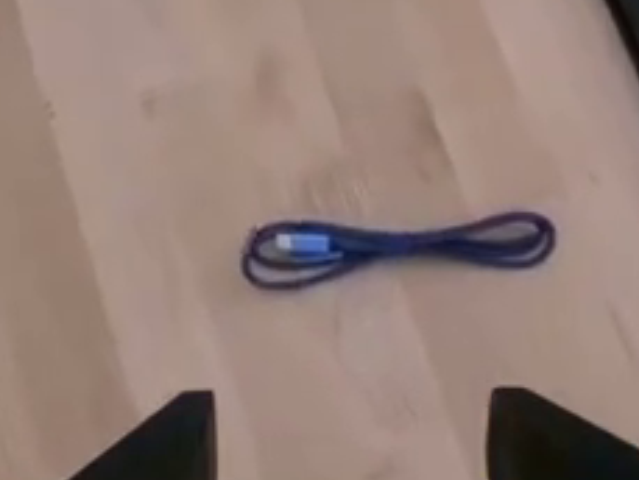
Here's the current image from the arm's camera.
(1) The spot at (x=551, y=425) closer than the spot at (x=339, y=54)?
Solution: Yes.
(2) Please compute the straight-line distance between the spot at (x=339, y=54) and the spot at (x=302, y=300). (Unit: centimetres) A rough figure will do. Tell me briefly.
Solution: Straight line: 13 cm.
(3) how far away is the spot at (x=302, y=300) from the camera in this shot
(Unit: centimetres) A rough figure will do. Answer in a sentence.
Solution: The camera is 44 cm from the spot at (x=302, y=300).
(4) Guess how far the spot at (x=238, y=266) is from the lens. (Unit: centimetres) A rough figure will do. Answer in a sentence.
Solution: That's 44 cm.
(5) How far off is the spot at (x=241, y=57) from whoever took this picture? (Unit: centimetres) A rough figure will do. Tell me briefly.
Solution: Maybe 47 cm.
